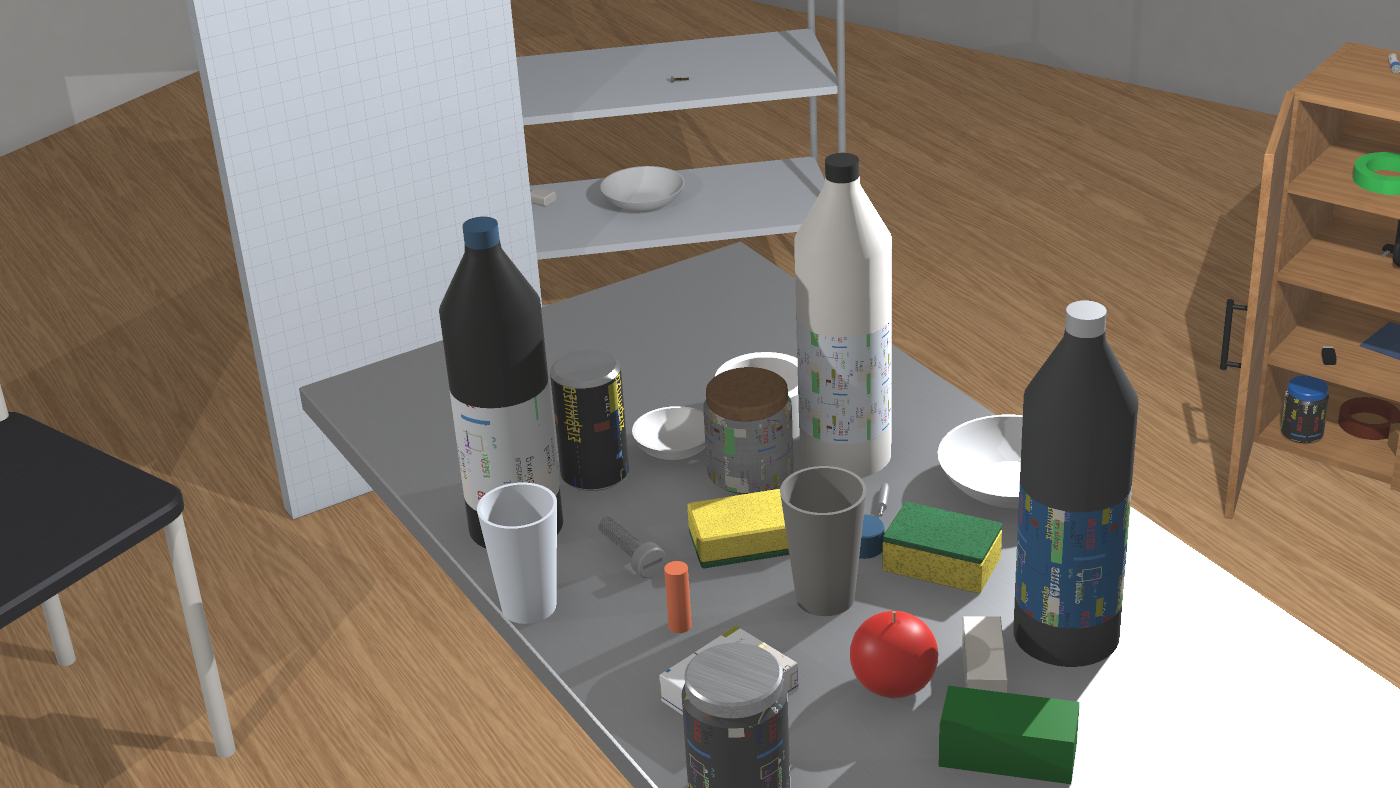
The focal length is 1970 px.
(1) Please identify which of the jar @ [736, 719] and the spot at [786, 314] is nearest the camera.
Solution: jar @ [736, 719]
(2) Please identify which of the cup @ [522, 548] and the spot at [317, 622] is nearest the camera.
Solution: cup @ [522, 548]
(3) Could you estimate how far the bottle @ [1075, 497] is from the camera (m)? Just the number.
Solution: 1.53
